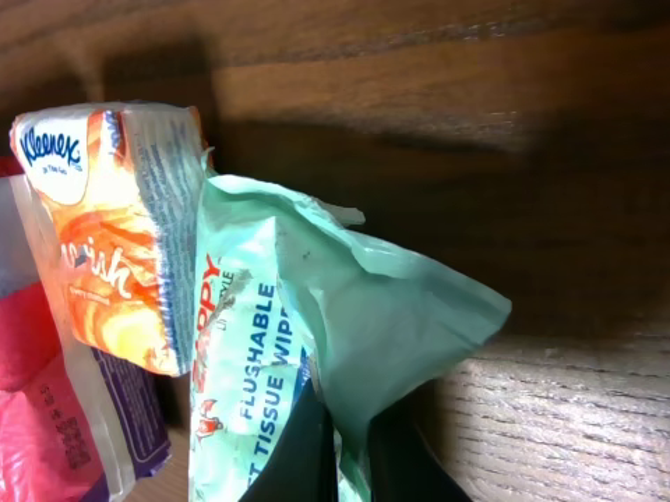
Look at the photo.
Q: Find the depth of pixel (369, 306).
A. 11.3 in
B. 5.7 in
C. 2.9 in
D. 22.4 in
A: C. 2.9 in
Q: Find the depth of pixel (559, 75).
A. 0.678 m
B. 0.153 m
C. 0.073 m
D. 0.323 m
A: C. 0.073 m
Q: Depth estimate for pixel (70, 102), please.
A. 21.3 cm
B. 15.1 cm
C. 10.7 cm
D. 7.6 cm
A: B. 15.1 cm
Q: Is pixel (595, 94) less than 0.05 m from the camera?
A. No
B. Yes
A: A. No
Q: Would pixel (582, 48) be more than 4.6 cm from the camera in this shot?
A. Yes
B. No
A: A. Yes
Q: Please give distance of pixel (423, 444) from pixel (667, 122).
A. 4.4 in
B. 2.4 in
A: B. 2.4 in
